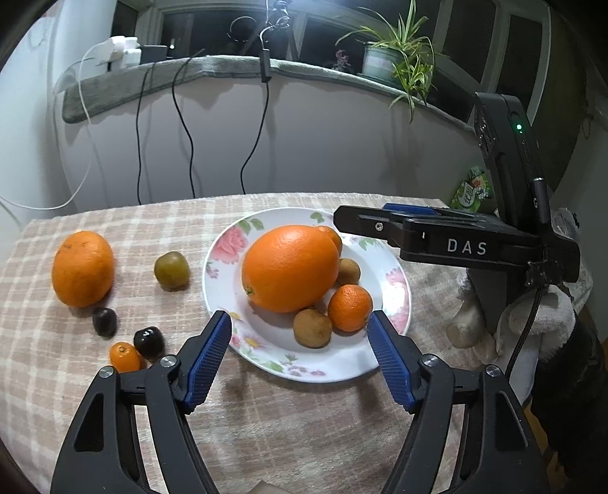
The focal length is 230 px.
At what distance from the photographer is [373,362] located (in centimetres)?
14.0

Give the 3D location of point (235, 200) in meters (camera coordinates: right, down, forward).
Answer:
(-0.085, -0.069, 0.297)

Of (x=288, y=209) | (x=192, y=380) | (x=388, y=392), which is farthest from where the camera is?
(x=288, y=209)

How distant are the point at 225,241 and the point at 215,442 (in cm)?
16.2

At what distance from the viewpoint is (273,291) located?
0.152 meters

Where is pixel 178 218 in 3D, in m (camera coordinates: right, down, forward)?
(-0.147, -0.042, 0.255)

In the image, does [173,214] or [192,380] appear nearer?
[192,380]

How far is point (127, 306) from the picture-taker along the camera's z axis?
16.3 centimetres

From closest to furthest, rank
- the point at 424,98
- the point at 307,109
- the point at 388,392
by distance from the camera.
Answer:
the point at 388,392 < the point at 424,98 < the point at 307,109

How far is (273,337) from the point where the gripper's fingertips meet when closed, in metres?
0.046

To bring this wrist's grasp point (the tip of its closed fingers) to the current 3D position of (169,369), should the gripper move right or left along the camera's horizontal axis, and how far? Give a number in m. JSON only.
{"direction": "left", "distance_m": 0.047}

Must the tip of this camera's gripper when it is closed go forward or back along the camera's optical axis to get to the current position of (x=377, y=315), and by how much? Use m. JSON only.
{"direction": "back", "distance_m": 0.020}

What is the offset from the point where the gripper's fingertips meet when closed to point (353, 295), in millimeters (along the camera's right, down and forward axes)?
(40, -3, 39)

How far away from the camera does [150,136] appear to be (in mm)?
340

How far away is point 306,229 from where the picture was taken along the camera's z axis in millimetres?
170

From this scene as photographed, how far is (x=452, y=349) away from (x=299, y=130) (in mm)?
458

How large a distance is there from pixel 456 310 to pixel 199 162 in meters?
0.502

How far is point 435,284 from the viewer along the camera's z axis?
9.84 inches

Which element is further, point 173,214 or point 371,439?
point 173,214

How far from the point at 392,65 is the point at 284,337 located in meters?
0.610

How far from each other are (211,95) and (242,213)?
0.841 ft

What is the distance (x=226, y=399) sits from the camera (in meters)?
0.132

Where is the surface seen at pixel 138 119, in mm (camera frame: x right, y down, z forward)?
(-301, -248, 305)

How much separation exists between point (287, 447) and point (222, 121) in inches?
18.82

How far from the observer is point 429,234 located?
0.304 ft

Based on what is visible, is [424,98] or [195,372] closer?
[195,372]

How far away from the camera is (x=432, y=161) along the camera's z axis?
586 mm
